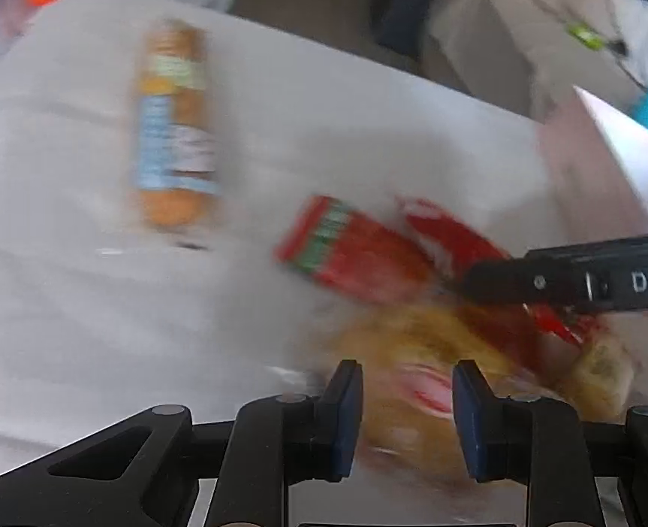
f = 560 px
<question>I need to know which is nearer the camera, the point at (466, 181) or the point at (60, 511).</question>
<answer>point at (60, 511)</answer>
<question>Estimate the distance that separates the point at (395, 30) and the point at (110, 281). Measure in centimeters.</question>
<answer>195.0</answer>
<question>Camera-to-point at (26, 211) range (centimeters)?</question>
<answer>21.3</answer>
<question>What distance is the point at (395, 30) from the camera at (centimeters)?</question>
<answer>192.7</answer>
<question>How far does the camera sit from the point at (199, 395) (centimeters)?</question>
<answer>19.2</answer>
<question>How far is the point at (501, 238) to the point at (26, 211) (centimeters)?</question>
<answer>27.1</answer>
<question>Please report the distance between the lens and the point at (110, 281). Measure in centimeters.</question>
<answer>20.8</answer>
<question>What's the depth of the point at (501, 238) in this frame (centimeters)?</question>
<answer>34.2</answer>
